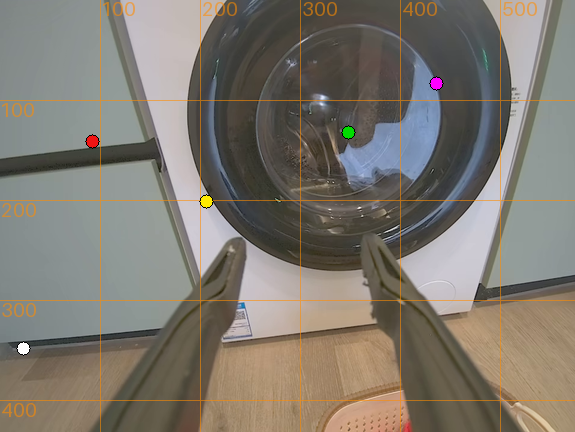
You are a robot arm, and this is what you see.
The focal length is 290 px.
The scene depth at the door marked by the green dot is 0.487 metres.
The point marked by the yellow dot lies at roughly 0.513 metres from the camera.
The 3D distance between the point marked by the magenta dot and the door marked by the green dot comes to 0.154 metres.
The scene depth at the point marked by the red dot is 0.469 metres.
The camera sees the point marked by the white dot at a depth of 0.786 metres.
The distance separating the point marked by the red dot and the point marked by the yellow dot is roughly 0.194 metres.
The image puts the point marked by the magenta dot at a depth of 0.427 metres.
